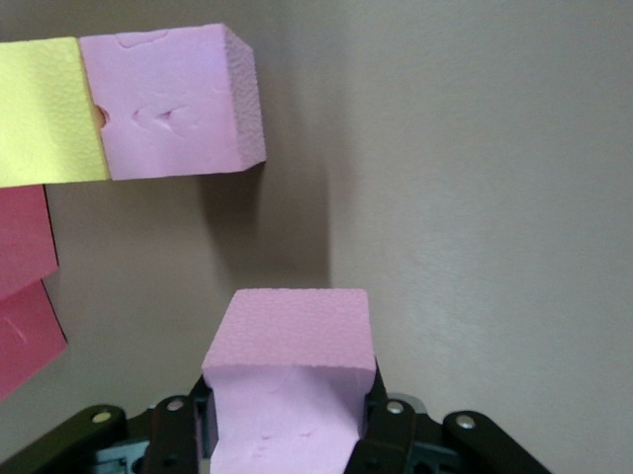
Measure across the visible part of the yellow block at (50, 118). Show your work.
Physical size ~ 5.9 cm
Opposite edges: (45, 39), (54, 182)
Apparent size = sqrt((54 - 45)**2 + (182 - 39)**2) = 143 px
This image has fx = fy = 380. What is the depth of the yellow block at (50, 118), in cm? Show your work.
Depth = focal length * physical size / apparent size = 380 * 5.9 / 143 = 15.7 cm
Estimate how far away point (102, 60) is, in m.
0.159
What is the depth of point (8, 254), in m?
0.207
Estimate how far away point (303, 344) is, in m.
0.130
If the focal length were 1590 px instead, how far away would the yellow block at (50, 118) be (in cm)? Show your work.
Depth = focal length * physical size / apparent size = 1590 * 5.9 / 143 = 65.6 cm
